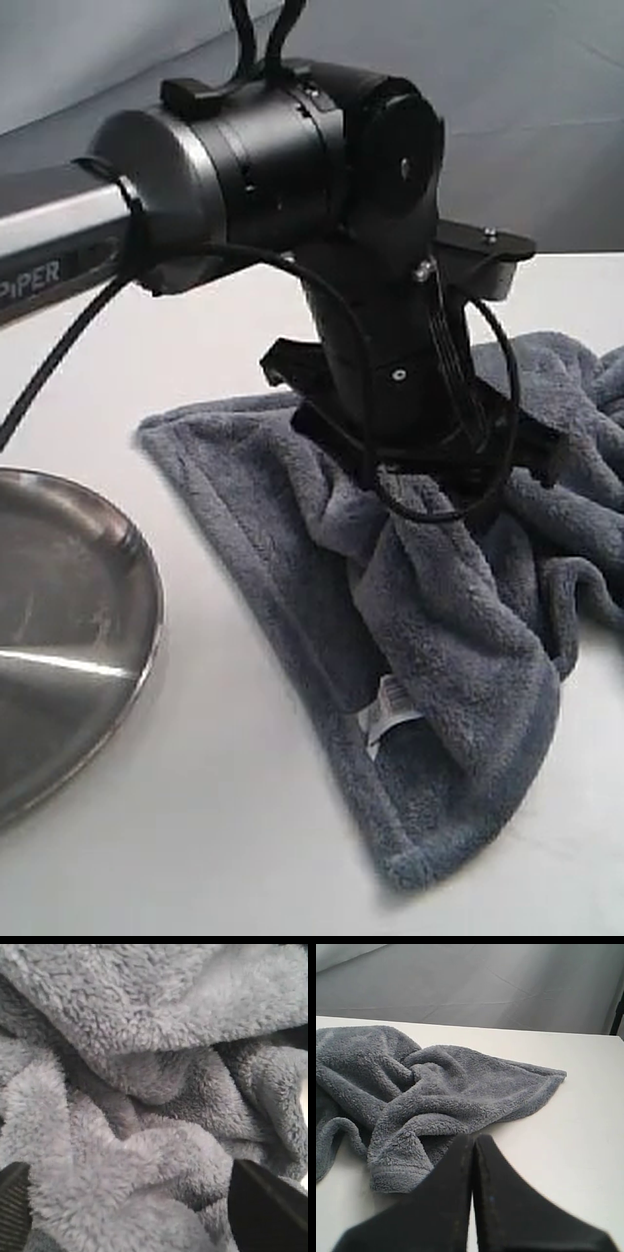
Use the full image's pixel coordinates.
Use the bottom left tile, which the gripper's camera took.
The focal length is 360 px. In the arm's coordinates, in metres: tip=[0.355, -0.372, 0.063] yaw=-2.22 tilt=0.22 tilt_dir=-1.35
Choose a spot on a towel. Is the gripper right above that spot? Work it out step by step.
Towel: pixel (138, 1091)
Going straight down, the gripper lands at: (133, 1201)
Offset right in the picture ≈ 0.008 m
Offset up in the picture ≈ 0.030 m
Picture right, in the arm's axes = (cos(yaw), sin(yaw)) = (cos(-2.22), sin(-2.22)) = (-0.605, -0.797)
Picture up, in the arm's axes = (-sin(yaw), cos(yaw)) = (0.797, -0.605)
Move = offset right · picture right + offset up · picture up = 0.008 · (-0.605, -0.797) + 0.030 · (0.797, -0.605) = (0.019, -0.025) m
New position = tip + move = (0.355, -0.372) + (0.019, -0.025) = (0.374, -0.397) m
Distance to move = √(0.019² + (-0.025)²) = 0.031 m
Lined up (within 0.02 m)? 0.031 ≥ 0.02, so no
